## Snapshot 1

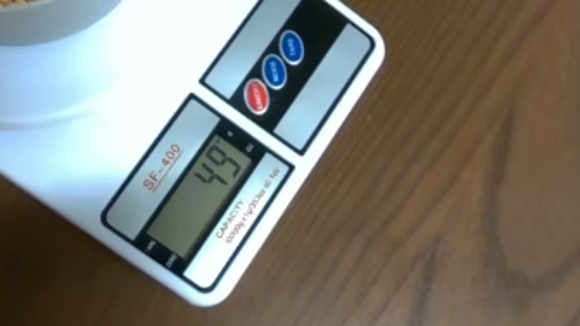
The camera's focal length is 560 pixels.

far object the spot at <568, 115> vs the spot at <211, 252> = spot at <568, 115>
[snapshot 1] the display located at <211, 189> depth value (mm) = 234
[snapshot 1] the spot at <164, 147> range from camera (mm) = 233
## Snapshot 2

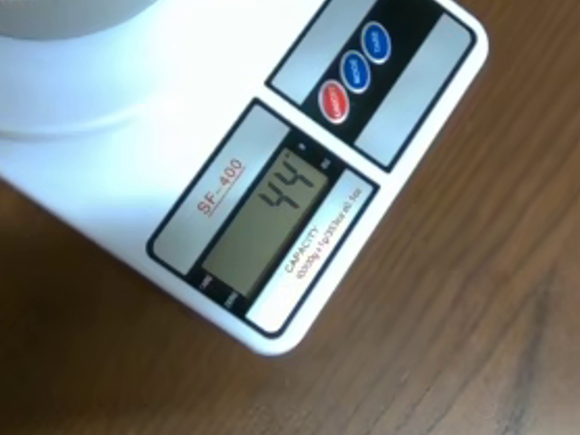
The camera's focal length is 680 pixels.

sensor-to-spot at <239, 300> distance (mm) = 229
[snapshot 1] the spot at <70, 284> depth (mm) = 229
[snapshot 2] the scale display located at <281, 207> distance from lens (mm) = 237
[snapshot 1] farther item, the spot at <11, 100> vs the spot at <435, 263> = spot at <435, 263>
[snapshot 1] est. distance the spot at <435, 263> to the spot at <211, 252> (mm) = 104
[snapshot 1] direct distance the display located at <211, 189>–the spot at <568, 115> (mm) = 184
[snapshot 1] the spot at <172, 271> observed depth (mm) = 221
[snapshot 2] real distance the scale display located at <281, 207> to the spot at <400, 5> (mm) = 90
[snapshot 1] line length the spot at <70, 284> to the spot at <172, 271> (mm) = 47
